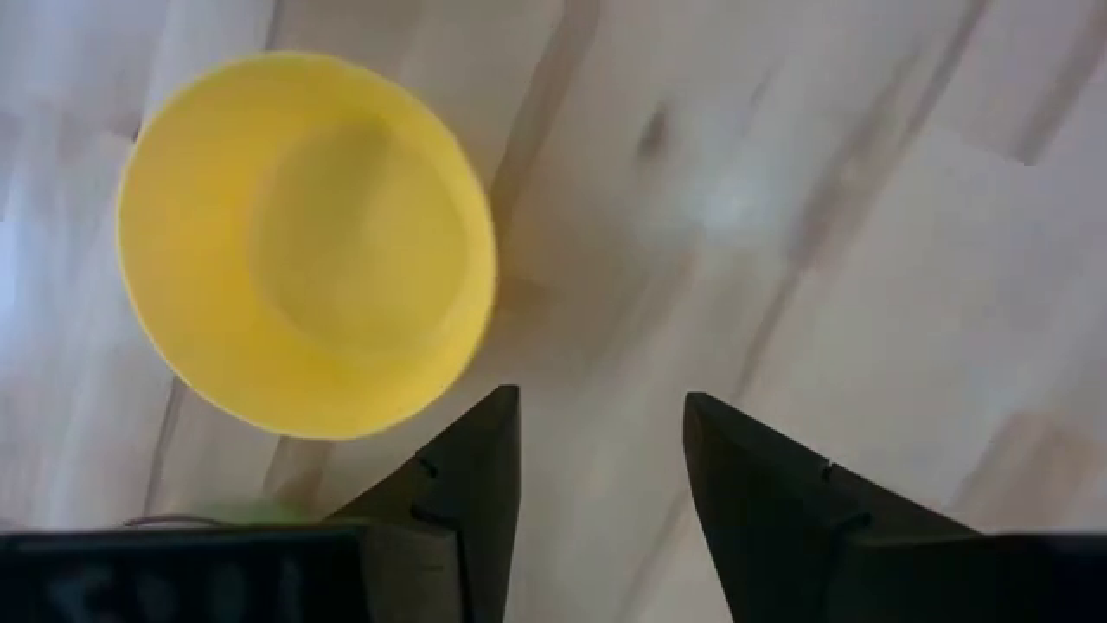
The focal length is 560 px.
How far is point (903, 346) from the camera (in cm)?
21.6
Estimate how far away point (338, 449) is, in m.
0.24
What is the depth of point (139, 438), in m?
0.24
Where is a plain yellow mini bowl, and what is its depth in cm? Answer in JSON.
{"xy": [305, 243], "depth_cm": 21.9}
